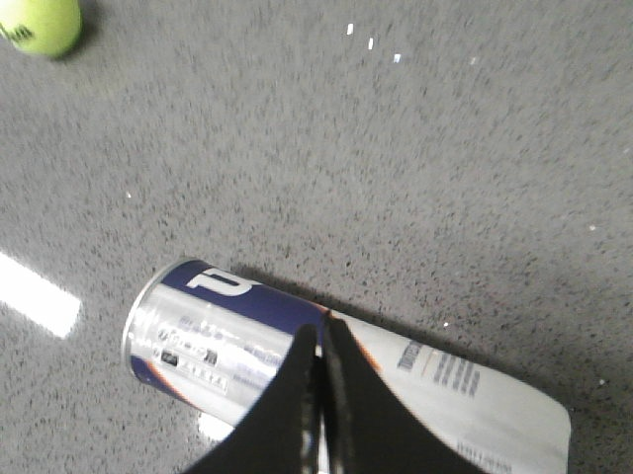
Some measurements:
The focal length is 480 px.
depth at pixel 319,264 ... 299 mm
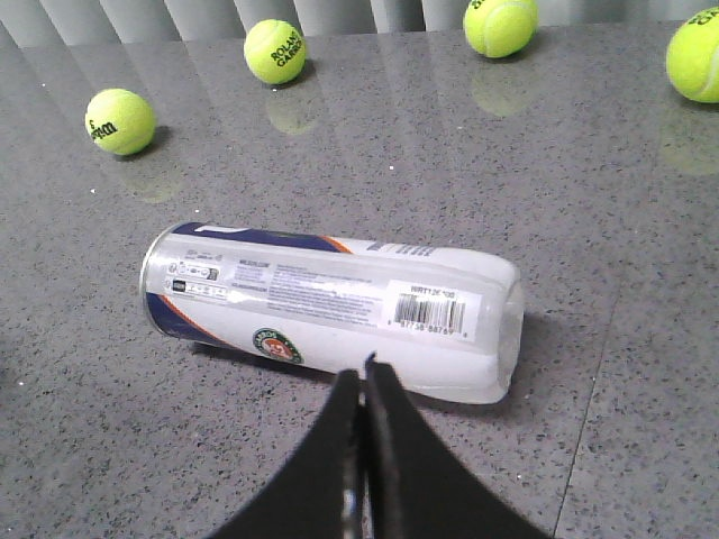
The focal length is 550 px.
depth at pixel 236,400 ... 309 mm
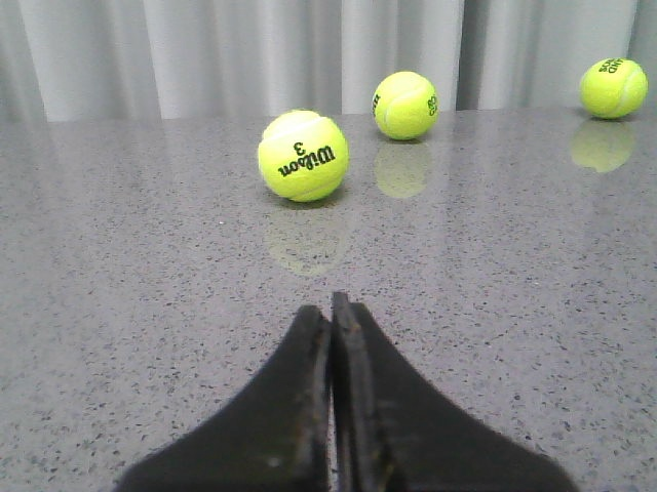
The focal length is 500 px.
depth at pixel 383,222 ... 351 mm
